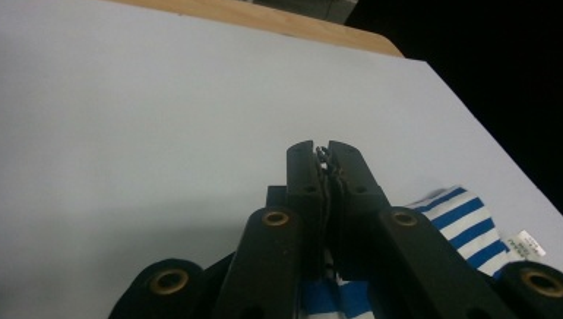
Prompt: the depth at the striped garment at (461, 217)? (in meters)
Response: 0.252

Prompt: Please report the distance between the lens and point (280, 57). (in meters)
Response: 0.332

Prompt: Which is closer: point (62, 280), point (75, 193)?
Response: point (62, 280)

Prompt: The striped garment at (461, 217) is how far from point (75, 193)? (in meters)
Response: 0.268

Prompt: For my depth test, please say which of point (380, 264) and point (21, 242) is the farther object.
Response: point (21, 242)

